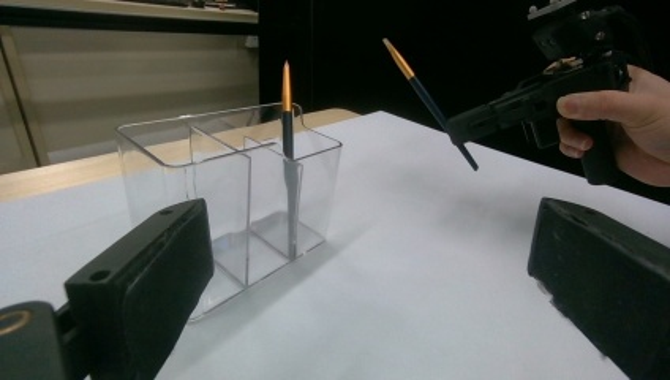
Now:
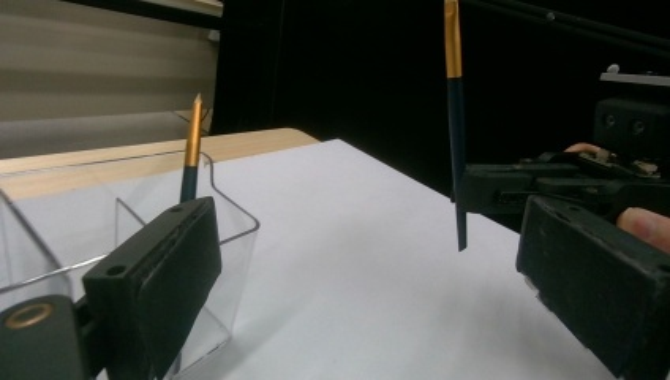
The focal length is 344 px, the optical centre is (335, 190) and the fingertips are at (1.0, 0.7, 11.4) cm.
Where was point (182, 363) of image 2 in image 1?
[297, 252]
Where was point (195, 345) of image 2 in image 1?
[301, 244]
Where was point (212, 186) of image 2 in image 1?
[302, 125]
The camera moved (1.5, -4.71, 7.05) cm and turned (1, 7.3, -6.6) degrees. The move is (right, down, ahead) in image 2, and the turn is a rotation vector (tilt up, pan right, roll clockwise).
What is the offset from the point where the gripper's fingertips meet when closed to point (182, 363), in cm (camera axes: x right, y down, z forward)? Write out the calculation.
Same point in image 1: (297, 252)
Lens distortion: small
Without the rotation = (297, 252) rotated by (-1, -7.3, 6.6) degrees = (244, 252)
Parallax in y = 252 - 363 = -111 px
Pixels from centre = 252 - 190 = 62 px
Depth = (focal length * move down - pixels from centre * move ahead) / parallax = (344 * (-4.71) - 62 * 7.05) / (-111) = (-1620.24 - 437.1) / (-111) = -2057.34 / (-111) = 18.5 cm
Right of the camera = (x - centre x) * depth / focal length = (182 - 335) * 18.5 / 344 = -8.2 cm
Down from the camera = (y - centre y) * depth / focal length = (363 - 190) * 18.5 / 344 = 9.3 cm
Offset = (right, down, depth) - fingertips = (-8.2, 9.3, 18.5) - (1.0, 0.7, 11.4) = (-9.2, 8.6, 7.1) cm
Between the fingers? no
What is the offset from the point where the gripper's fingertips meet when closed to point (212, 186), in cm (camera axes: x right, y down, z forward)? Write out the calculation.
Same point in image 1: (302, 125)
Lens distortion: small
Without the rotation = (302, 125) rotated by (-1, -7.3, 6.6) degrees = (265, 124)
Parallax in y = 124 - 186 = -62 px
Pixels from centre = 124 - 190 = -66 px
Depth = (focal length * move down - pixels from centre * move ahead) / parallax = (344 * (-4.71) - (-66) * 7.05) / (-62) = (-1620.24 - (-465.3)) / (-62) = -1154.94 / (-62) = 18.6 cm
Right of the camera = (x - centre x) * depth / focal length = (212 - 335) * 18.6 / 344 = -6.7 cm
Down from the camera = (y - centre y) * depth / focal length = (186 - 190) * 18.6 / 344 = -0.2 cm
Offset = (right, down, depth) - fingertips = (-6.7, -0.2, 18.6) - (1.0, 0.7, 11.4) = (-7.7, -0.9, 7.2) cm
Between the fingers? no
